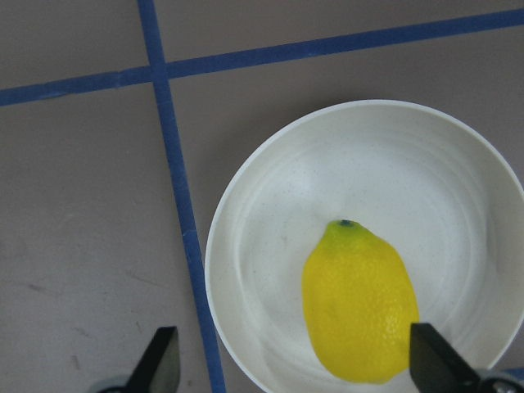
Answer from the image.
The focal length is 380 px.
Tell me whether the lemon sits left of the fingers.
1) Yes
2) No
2)

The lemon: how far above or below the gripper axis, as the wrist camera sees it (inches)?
0.2in up

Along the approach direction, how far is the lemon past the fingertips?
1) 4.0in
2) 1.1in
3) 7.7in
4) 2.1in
2)

